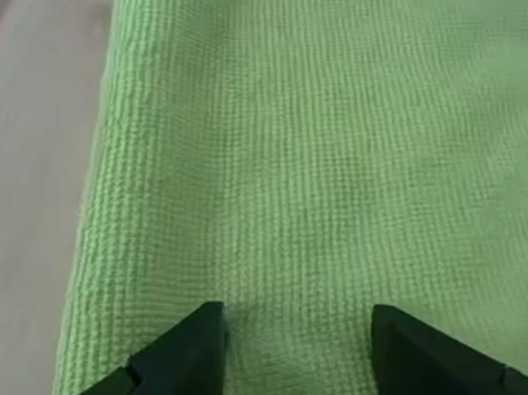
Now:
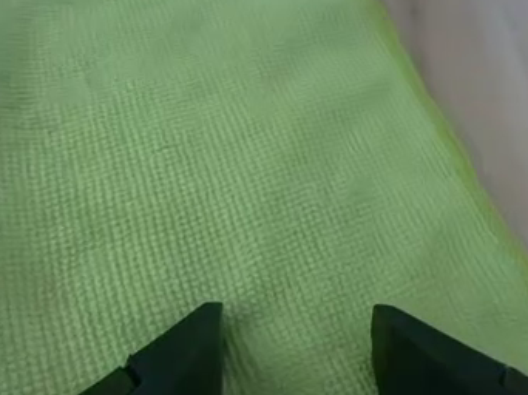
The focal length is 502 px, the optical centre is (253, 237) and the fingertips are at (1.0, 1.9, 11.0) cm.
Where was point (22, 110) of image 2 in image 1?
[223, 42]
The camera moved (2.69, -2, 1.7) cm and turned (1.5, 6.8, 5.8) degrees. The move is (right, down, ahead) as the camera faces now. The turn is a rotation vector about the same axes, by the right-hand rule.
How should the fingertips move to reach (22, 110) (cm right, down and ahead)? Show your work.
Same point in image 1: (223, 42)
Lens distortion: small
Corrected for the turn = (223, 42) rotated by (-1.5, -6.8, -5.8) degrees = (144, 61)
Shift in x = 144 - 22 = 122 px
Pixels from centre = 144 - 253 = -109 px
Depth = (focal length × move right - pixels from centre × move ahead) / shift = (502 × 2.69 - (-109) × 1.7) / 122 = (1350.38 - (-185.3)) / 122 = 1535.68 / 122 = 12.6 cm
Right of the camera = (x - centre x) × depth / focal length = (22 - 253) × 12.6 / 502 = -5.8 cm
Down from the camera = (y - centre y) × depth / focal length = (110 - 237) × 12.6 / 502 = -3.2 cm
From the fingertips = (right, down, depth) - fingertips = (-5.8, -3.2, 12.6) - (1.0, 1.9, 11.0) = (-6.8, -5.1, 1.6) cm
Would closing now pinch that exact spot? no
